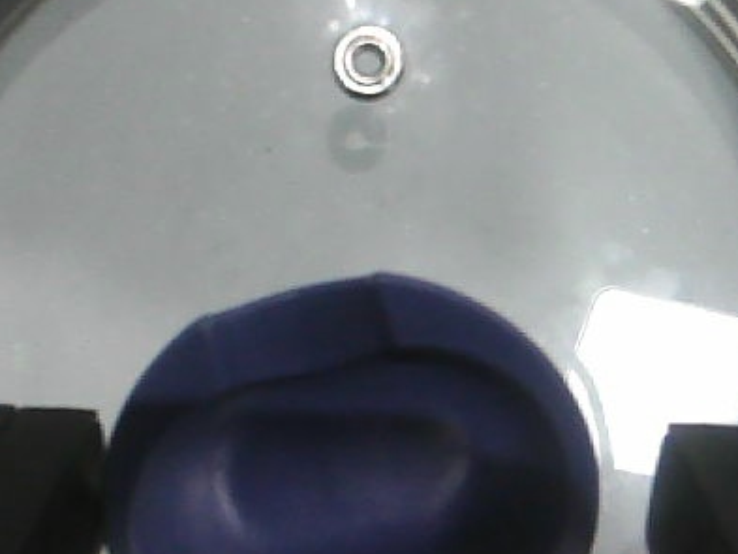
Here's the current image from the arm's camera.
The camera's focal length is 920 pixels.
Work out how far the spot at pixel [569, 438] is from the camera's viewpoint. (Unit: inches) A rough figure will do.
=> The spot at pixel [569, 438] sits about 5 inches away.
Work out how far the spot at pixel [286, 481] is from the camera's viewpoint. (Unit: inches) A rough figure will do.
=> The spot at pixel [286, 481] sits about 5 inches away.
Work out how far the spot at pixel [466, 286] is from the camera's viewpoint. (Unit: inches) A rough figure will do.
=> The spot at pixel [466, 286] sits about 7 inches away.
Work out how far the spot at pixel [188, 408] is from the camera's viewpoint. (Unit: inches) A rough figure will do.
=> The spot at pixel [188, 408] sits about 5 inches away.
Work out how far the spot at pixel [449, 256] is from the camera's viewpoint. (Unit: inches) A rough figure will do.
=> The spot at pixel [449, 256] sits about 7 inches away.
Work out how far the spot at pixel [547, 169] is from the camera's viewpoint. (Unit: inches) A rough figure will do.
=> The spot at pixel [547, 169] sits about 6 inches away.
